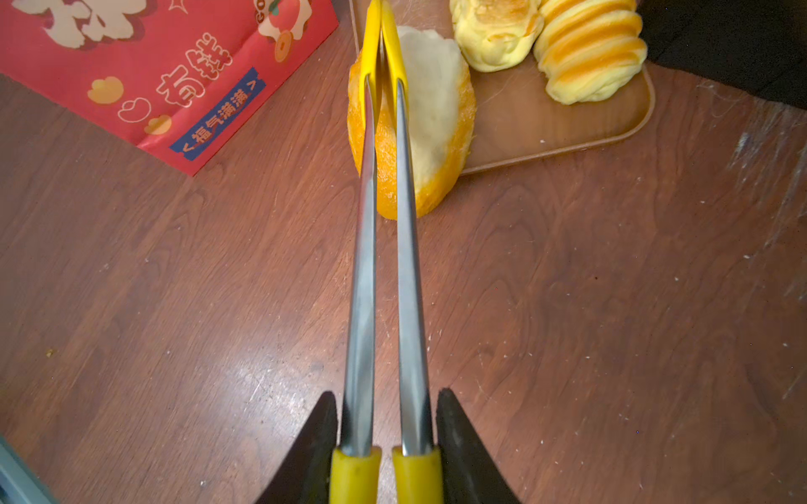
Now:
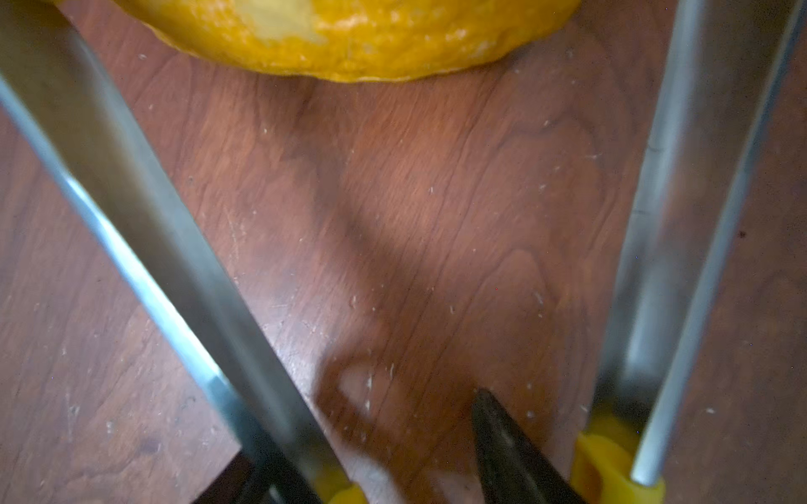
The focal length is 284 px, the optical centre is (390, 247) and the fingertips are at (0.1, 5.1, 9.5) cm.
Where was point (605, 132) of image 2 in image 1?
[535, 230]
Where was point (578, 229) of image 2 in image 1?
[525, 272]
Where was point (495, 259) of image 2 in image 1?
[488, 283]
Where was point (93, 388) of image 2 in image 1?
[292, 335]
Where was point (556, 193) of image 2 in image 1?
[515, 256]
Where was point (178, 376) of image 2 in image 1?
[336, 332]
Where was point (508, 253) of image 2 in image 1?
[494, 281]
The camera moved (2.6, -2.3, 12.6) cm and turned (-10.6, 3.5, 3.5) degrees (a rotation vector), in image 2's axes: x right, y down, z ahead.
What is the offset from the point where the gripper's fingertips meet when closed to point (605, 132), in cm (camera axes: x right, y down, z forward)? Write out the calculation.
Same point in image 1: (535, 230)
Lens distortion: small
With the camera's turn undone = (535, 230) rotated by (10.6, -3.5, -3.5) degrees = (515, 169)
Disparity in x = 515 - 605 = -90 px
Pixels from centre = 515 - 390 = 125 px
Depth = (focal length · move right - pixels from centre · move ahead) / disparity = (284 · 2.6 - 125 · 12.6) / (-90) = (738.4 - 1575) / (-90) = -836.6 / (-90) = 9.3 cm
Right of the camera ≈ 7.1 cm
Down from the camera ≈ -3.6 cm
Offset = (right, down, depth) - fingertips = (7.1, -3.6, 9.3) - (0.1, 5.1, 9.5) = (7.0, -8.7, -0.2) cm
If I closed now, would that point be between the fingertips? no
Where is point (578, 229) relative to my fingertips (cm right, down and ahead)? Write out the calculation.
Same point in image 1: (525, 272)
Lens distortion: small
With the camera's turn undone = (525, 272) rotated by (10.6, -3.5, -3.5) degrees = (504, 212)
Disparity in x = 504 - 578 = -74 px
Pixels from centre = 504 - 390 = 114 px
Depth = (focal length · move right - pixels from centre · move ahead) / disparity = (284 · 2.6 - 114 · 12.6) / (-74) = (738.4 - 1436.4) / (-74) = -698 / (-74) = 9.4 cm
Right of the camera = (x - centre x) · depth / focal length = (578 - 390) · 9.4 / 284 = 6.2 cm
Down from the camera = (y - centre y) · depth / focal length = (229 - 247) · 9.4 / 284 = -0.6 cm
Offset = (right, down, depth) - fingertips = (6.2, -0.6, 9.4) - (0.1, 5.1, 9.5) = (6.1, -5.7, -0.1) cm
If I closed now, would that point be between the fingertips? no
